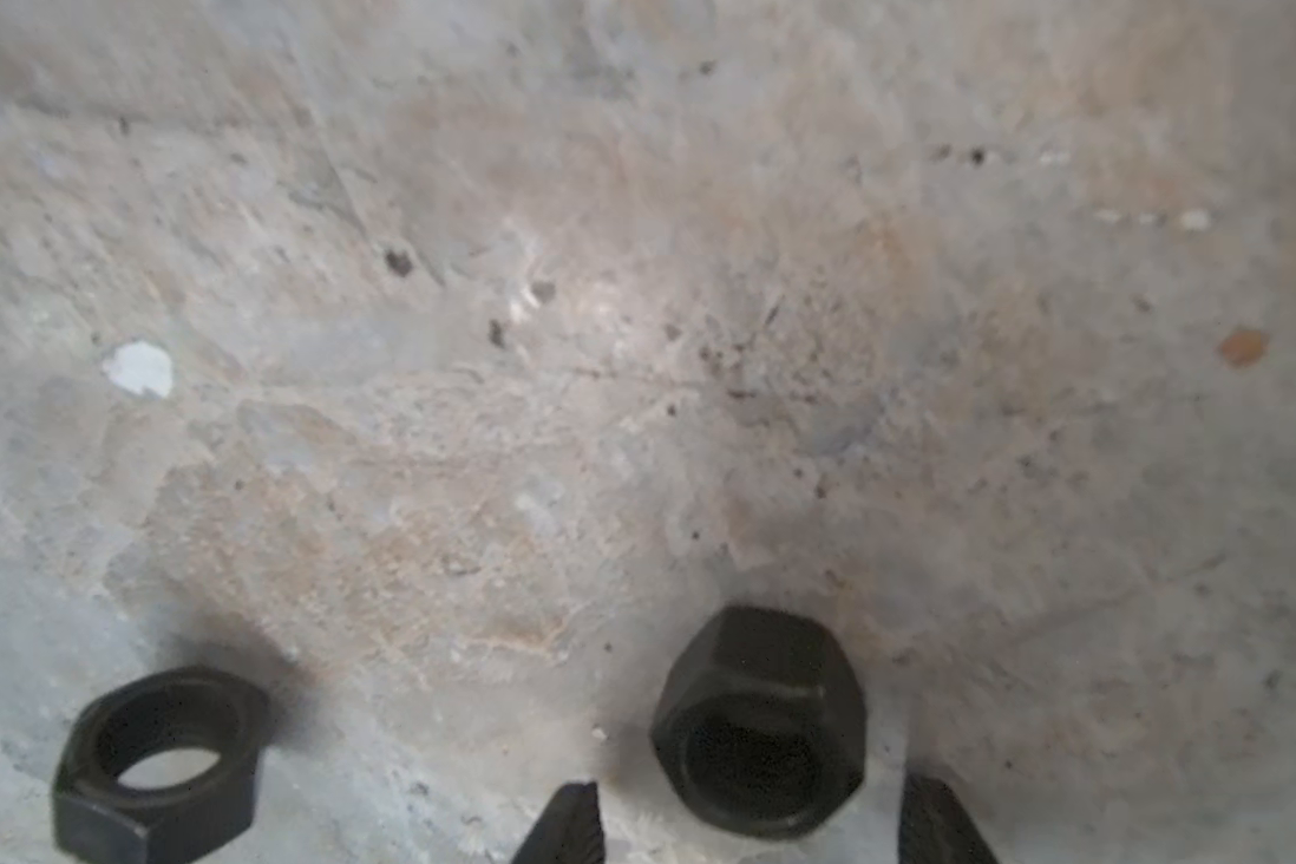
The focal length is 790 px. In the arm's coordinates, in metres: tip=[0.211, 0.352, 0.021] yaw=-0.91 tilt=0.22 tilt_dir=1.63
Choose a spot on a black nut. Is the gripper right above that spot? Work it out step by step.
Black nut: at (784, 701)
Going straight down, the gripper lands at: (752, 776)
Offset right in the picture: about 0.006 m
Offset up in the picture: about 0.024 m
Picture right, in the arm's axes = (cos(yaw), sin(yaw)) = (cos(-0.91), sin(-0.91)) = (0.614, -0.790)
Picture up, in the arm's axes = (-sin(yaw), cos(yaw)) = (0.790, 0.614)
Move = offset right * picture right + offset up * picture up = 0.006 * (0.614, -0.790) + 0.024 * (0.790, 0.614) = (0.023, 0.010) m
Target = tip + move = (0.211, 0.352) + (0.023, 0.010) = (0.234, 0.362) m
Distance to move = sqrt(0.023^2 + 0.010^2) = 0.025 m
Lined up (within 0.02 m)? 0.025 >= 0.02, so no
